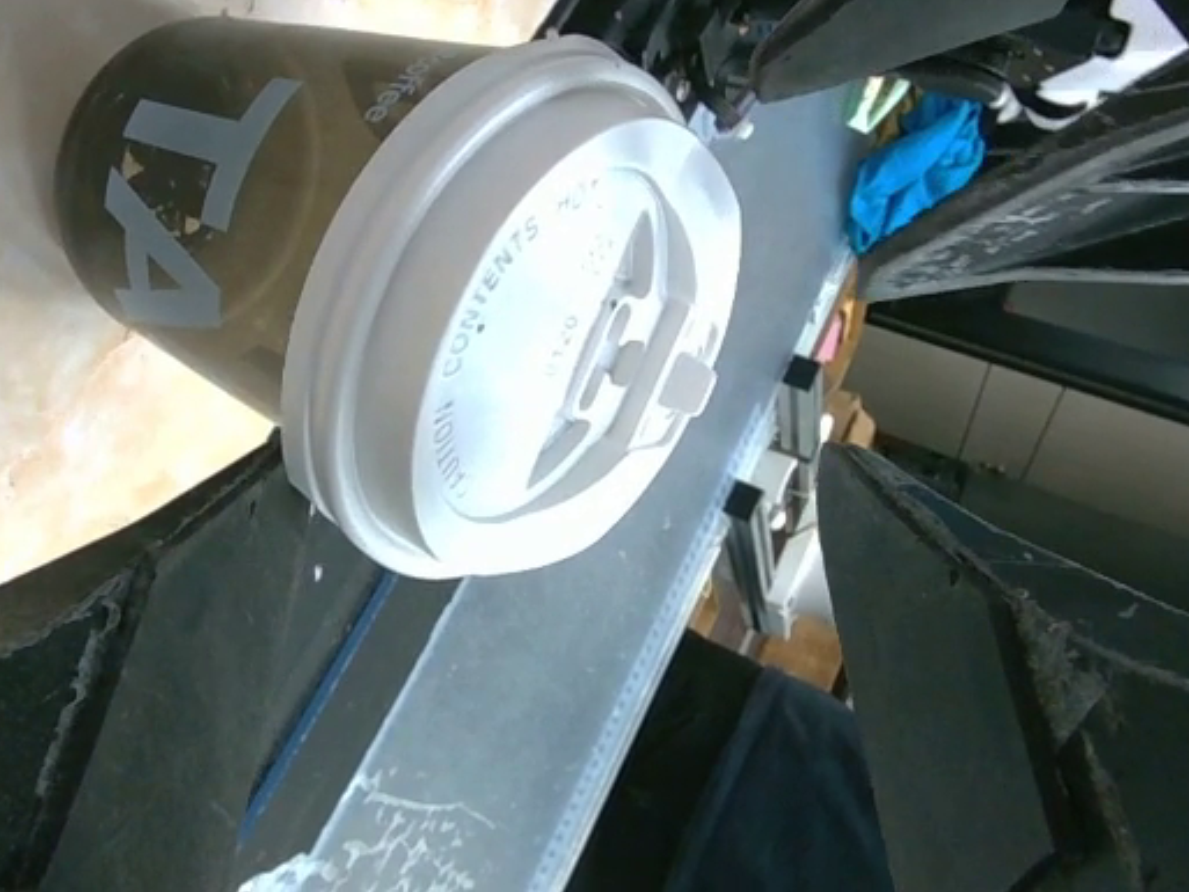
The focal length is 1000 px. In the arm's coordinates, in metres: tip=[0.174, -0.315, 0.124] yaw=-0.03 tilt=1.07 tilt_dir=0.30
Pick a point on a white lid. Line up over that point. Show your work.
White lid: pixel (518, 286)
Where the gripper would land: (514, 451)
Offset right in the image ≈ 0.000 m
Offset up in the image ≈ 0.029 m
Image right, in the arm's axes = (cos(yaw), sin(yaw)) = (cos(-0.03), sin(-0.03)) = (1.000, -0.030)
Image up, in the arm's axes = (-sin(yaw), cos(yaw)) = (0.030, 1.000)
Move = offset right × image right + offset up × image up = 0.000 × (1.000, -0.030) + 0.029 × (0.030, 1.000) = (0.001, 0.029) m
Goal = tip + move = (0.174, -0.315) + (0.001, 0.029) = (0.175, -0.286) m
Length of the move = √(0.001² + 0.029²) = 0.029 m
Already lined up (within 0.02 m)? 0.029 ≥ 0.02, so no
